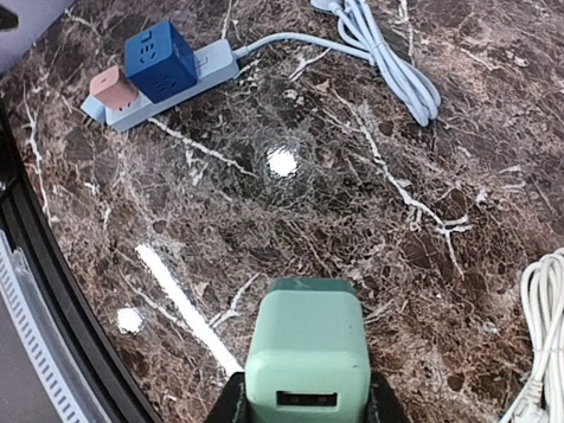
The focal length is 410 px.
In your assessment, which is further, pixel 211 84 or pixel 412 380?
pixel 211 84

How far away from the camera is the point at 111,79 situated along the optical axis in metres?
0.414

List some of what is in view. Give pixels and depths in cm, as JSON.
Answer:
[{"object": "mint-green plug", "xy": [307, 354], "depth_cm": 7.8}, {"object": "light-blue strip", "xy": [213, 59], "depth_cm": 43.4}]

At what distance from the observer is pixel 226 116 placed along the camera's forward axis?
0.440 metres

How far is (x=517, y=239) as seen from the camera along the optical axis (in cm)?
32.4

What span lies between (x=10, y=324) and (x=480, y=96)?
0.635m

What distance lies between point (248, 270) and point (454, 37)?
0.333 metres

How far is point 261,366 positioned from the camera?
0.255 feet

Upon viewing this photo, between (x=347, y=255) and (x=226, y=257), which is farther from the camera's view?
(x=226, y=257)

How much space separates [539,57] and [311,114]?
0.867 ft

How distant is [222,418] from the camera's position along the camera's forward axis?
0.074 metres

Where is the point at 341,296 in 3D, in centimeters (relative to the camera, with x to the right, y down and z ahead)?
(1.5, 2.2, 10.2)

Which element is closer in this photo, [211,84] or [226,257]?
[226,257]

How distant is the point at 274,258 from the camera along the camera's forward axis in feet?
1.255

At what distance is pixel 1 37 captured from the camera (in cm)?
59.7

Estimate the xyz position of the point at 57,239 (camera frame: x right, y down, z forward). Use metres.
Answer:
(-0.286, 0.040, 0.464)

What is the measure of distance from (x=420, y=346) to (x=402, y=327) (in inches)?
0.92

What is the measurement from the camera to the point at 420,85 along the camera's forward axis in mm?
339
